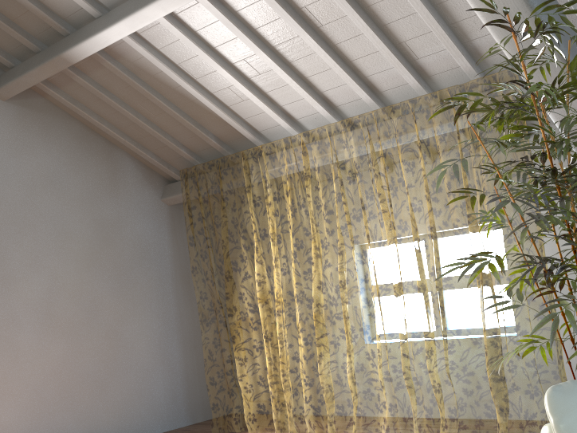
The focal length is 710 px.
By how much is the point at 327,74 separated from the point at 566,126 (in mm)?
2330

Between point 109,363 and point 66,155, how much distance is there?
2008mm

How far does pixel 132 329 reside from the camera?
6925 mm

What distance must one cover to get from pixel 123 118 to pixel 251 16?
6.85 ft

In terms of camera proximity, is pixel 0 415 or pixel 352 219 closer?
pixel 0 415

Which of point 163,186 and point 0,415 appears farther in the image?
point 163,186

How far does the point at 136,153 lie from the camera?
722cm

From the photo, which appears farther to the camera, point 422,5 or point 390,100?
point 390,100

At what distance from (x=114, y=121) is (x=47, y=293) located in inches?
68.1

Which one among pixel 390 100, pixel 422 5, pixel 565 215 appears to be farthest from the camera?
pixel 390 100

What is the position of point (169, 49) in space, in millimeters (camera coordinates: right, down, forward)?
(-943, -1317, 5623)

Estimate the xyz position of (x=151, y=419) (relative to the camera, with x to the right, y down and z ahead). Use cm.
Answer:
(-135, 200, 692)

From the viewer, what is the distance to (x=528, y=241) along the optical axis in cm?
1214

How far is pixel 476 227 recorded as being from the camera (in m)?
18.9

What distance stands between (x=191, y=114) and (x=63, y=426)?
299 cm

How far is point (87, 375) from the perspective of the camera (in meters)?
6.46

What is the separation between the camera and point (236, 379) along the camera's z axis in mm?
17198

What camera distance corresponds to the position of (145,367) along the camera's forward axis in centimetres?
696

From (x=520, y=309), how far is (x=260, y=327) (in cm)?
638

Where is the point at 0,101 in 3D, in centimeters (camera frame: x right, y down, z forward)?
(-254, -101, 626)

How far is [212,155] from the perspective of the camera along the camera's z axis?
6966 mm

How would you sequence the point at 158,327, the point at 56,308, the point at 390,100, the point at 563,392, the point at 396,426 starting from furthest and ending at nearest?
the point at 396,426 > the point at 158,327 > the point at 56,308 > the point at 390,100 > the point at 563,392

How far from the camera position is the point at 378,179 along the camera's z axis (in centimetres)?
2147
